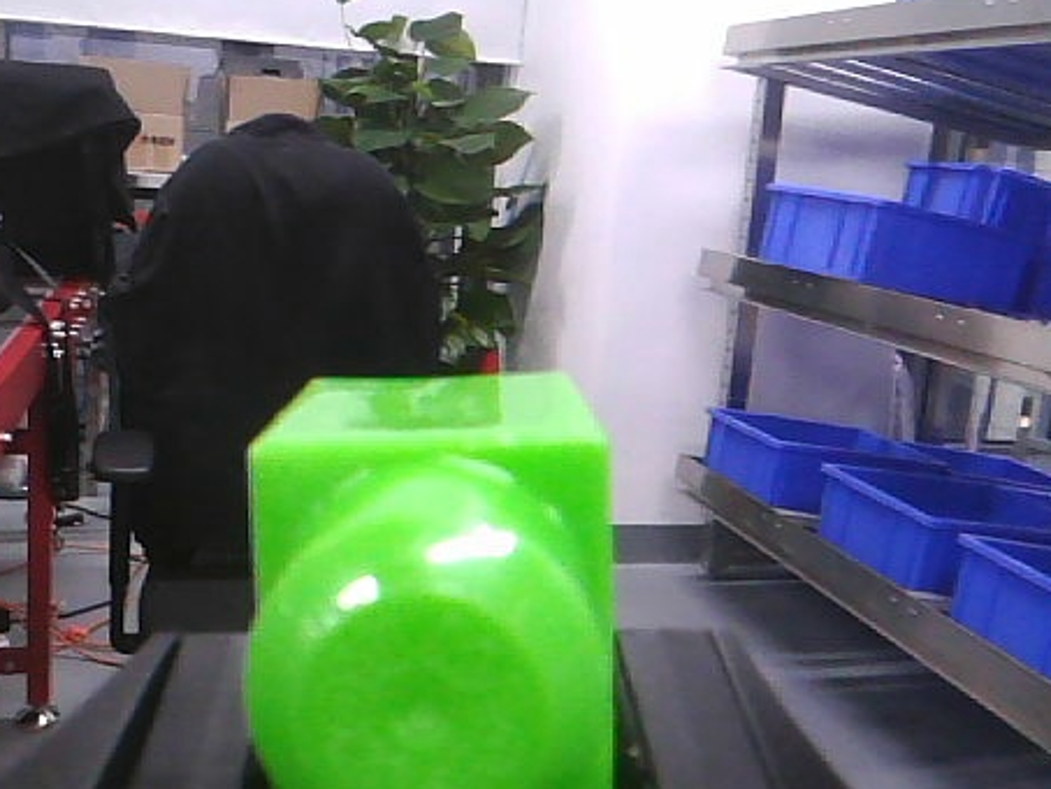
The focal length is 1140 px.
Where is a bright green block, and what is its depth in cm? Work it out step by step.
Position in the image: (432, 643)
Edges: (247, 681), (615, 681)
Apparent span = 615 − 247 = 368 px
True span ≈ 2.9 cm
Distance from the camera = focal length × true span ÷ apparent span = 1140 × 2.9 ÷ 368 = 9.0 cm
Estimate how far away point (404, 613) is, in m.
0.082
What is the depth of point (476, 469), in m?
0.095
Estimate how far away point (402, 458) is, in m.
0.096
